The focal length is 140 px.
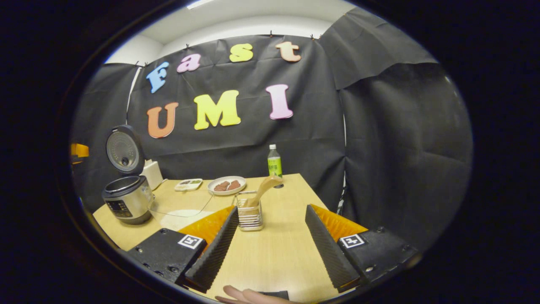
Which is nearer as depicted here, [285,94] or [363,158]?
[363,158]

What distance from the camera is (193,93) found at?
861 mm

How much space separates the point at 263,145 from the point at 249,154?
12.7 centimetres

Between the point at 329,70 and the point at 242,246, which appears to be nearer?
the point at 242,246

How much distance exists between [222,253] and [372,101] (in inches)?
36.87

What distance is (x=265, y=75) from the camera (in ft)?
2.909

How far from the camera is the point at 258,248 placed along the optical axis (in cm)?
25.4

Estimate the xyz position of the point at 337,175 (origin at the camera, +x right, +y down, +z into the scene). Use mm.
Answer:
(539, 184, 1010)

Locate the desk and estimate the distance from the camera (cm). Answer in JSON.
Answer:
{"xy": [274, 253], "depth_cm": 23.5}

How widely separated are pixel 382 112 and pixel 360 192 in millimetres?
662

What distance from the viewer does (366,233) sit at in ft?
0.198

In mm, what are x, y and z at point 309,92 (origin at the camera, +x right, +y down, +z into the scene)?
(296, -544, 915)

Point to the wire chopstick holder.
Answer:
[249,215]

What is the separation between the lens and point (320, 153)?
3.209 feet

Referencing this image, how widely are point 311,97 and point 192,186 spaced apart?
106.4cm

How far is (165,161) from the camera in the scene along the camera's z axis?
862 mm

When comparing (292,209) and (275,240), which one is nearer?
(275,240)

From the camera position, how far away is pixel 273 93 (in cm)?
91.5

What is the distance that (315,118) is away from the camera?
94.4 cm
